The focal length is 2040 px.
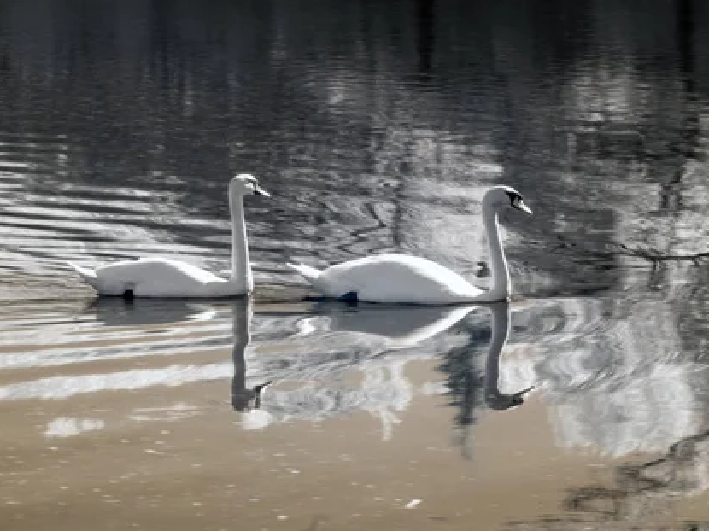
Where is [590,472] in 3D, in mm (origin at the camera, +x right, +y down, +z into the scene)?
(1052, 922, 9061)

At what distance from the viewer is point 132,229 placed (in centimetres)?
1528

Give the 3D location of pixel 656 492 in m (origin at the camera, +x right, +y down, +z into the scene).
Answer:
(1.30, 0.98, 8.73)

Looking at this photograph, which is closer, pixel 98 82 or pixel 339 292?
pixel 339 292

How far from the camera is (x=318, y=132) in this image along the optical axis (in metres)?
21.4

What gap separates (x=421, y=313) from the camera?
1258cm

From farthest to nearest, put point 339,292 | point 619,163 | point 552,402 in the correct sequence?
1. point 619,163
2. point 339,292
3. point 552,402

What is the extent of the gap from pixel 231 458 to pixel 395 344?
2668mm

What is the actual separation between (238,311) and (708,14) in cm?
2589

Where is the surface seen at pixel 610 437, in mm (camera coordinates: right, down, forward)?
(1218, 820, 9653)

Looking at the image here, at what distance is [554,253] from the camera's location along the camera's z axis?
14.6 m

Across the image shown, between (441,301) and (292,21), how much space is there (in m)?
24.3

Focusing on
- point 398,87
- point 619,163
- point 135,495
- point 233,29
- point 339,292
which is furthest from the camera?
point 233,29

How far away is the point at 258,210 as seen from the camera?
1612cm

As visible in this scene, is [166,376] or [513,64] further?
[513,64]

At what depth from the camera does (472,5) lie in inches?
1560

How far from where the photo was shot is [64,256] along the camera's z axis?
14120mm

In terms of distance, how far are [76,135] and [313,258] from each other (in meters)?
7.25

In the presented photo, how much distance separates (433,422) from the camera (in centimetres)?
991

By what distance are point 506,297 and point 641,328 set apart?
110 centimetres

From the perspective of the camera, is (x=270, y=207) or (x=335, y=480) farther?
(x=270, y=207)

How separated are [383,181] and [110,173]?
243 centimetres

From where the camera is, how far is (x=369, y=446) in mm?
9428
